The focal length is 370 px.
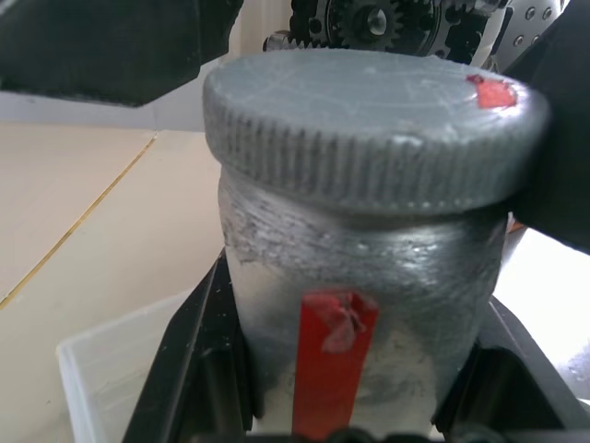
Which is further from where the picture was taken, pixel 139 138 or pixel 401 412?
pixel 139 138

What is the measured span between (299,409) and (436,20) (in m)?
0.107

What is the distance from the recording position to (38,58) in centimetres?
6.2

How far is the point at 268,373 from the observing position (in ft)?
0.208

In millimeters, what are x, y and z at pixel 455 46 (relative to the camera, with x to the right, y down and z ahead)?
(50, -55, 112)

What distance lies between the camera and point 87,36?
6.9cm

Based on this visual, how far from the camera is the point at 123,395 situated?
0.217m

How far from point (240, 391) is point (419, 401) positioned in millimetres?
32

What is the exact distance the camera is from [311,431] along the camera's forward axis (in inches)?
2.57

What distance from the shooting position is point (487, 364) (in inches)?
2.45

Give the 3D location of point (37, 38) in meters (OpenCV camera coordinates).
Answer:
(-0.044, -0.031, 0.061)

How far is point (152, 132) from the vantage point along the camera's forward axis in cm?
60.0

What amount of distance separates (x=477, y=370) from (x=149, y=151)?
21.61 inches

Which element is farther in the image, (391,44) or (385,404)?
(391,44)

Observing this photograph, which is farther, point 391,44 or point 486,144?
point 391,44

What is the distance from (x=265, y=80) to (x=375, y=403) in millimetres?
58

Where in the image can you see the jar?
[355,313]

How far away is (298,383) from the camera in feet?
0.199
